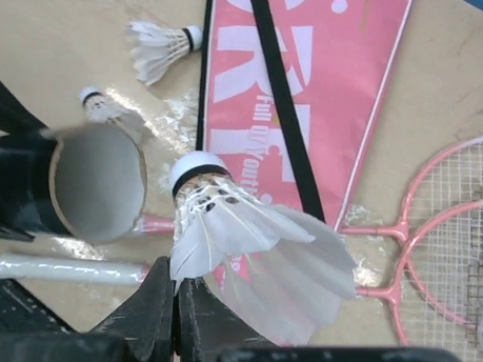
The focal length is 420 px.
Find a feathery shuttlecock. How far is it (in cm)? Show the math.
Pixel: (103, 109)
Edge pixels: (80, 97), (143, 134)
Size in the image = sqrt((143 - 80)**2 + (134 - 97)**2) = 73 px
Actual size ~ 8.1 cm
Depth = focal length * actual size / size in the image = 420 * 8.1 / 73 = 46.6 cm
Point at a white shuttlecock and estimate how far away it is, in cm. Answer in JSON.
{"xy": [237, 227], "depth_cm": 12.7}
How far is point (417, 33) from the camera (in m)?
0.439
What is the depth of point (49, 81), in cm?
49.5
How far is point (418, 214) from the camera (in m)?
0.417
